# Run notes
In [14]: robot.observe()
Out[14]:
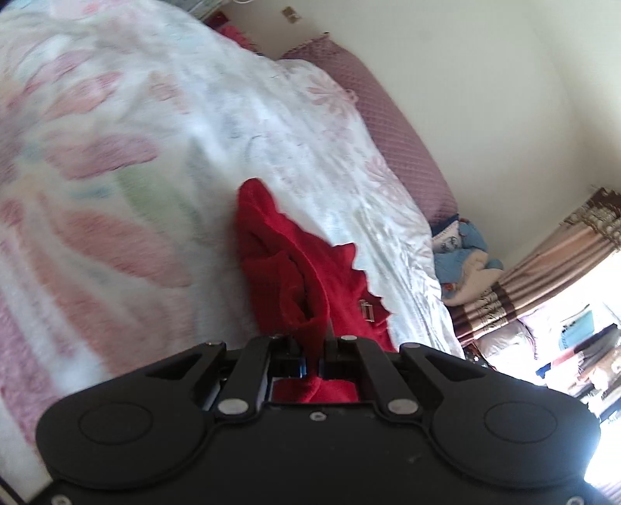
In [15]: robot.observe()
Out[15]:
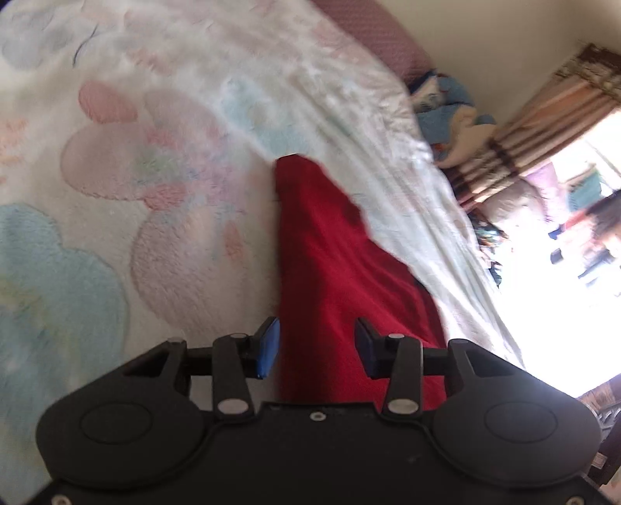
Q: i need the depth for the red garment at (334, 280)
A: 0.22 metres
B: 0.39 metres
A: A
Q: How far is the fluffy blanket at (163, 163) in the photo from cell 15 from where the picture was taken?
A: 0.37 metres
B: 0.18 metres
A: B
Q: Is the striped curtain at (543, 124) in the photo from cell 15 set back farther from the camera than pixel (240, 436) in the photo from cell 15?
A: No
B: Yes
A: B
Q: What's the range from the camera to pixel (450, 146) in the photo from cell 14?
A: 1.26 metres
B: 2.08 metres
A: B
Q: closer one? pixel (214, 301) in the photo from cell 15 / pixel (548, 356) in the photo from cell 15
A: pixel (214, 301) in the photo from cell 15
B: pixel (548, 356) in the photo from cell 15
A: A
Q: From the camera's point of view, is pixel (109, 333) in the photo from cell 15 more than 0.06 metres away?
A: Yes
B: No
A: A
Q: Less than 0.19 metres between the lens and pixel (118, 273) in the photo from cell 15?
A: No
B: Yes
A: B
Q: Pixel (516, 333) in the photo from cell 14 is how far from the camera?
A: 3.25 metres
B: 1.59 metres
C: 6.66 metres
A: B
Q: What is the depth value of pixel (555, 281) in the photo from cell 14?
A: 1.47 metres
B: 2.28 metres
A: A
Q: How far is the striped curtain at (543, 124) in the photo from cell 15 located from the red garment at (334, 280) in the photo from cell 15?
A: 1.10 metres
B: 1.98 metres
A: B
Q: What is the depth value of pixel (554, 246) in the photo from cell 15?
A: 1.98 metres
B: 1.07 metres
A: A
